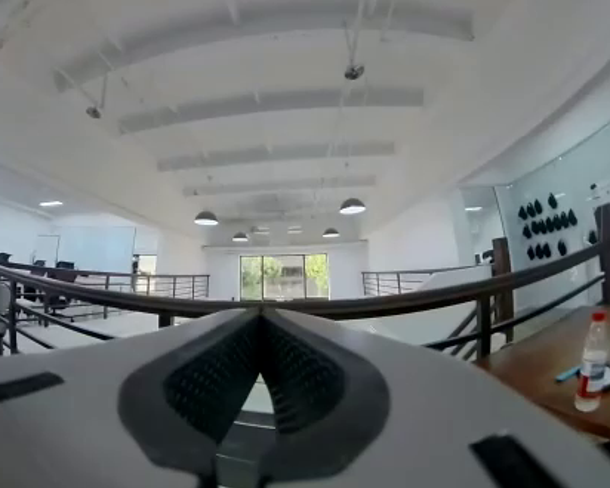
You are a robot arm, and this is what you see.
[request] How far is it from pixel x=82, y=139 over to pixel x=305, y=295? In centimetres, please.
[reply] about 662.8 centimetres
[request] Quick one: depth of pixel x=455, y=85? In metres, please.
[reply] about 2.377 metres
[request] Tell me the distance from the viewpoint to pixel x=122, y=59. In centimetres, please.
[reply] about 151.8 centimetres
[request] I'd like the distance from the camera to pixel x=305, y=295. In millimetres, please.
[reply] about 6712 millimetres
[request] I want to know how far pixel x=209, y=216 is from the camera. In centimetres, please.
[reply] about 426.9 centimetres
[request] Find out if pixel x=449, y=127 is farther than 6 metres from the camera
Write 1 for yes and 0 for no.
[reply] 0
